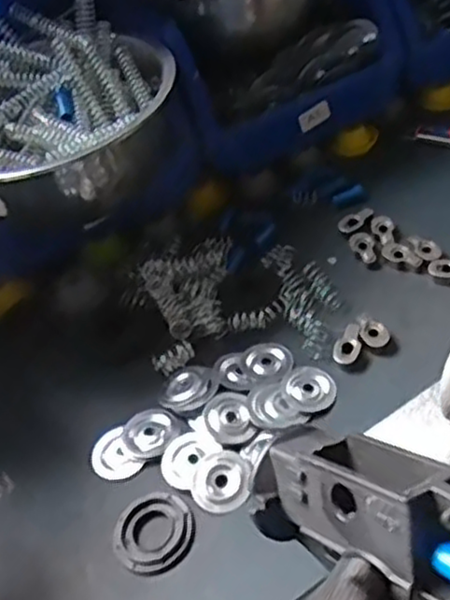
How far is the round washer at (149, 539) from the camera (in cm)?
39.9
